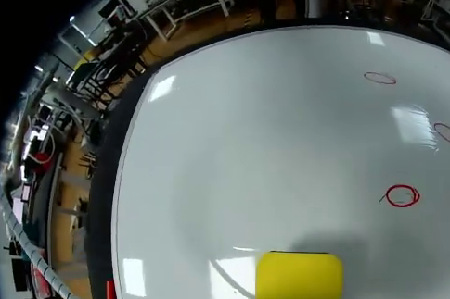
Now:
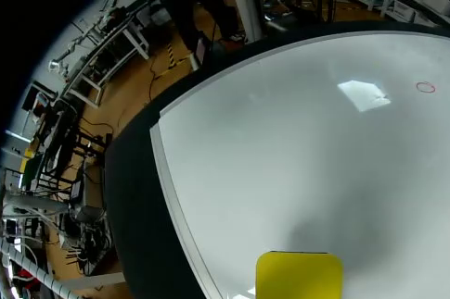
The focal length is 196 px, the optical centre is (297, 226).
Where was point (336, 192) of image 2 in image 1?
[199, 146]
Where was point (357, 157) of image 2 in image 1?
[231, 123]
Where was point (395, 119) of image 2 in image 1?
[299, 97]
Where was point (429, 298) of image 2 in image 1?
[234, 289]
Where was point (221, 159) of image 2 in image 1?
[162, 110]
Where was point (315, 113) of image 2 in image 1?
[229, 85]
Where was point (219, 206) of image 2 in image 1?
[144, 140]
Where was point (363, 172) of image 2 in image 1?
[227, 135]
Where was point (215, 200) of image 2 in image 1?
[145, 135]
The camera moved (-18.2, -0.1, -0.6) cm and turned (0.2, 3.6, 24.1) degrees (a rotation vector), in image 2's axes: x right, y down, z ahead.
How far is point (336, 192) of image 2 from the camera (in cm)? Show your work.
Same point in image 1: (199, 146)
Lens distortion: too large to triangulate
Estimated depth ~ 18.1 cm
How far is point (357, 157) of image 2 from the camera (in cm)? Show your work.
Same point in image 1: (231, 123)
Lens distortion: too large to triangulate
Estimated depth ~ 18.3 cm
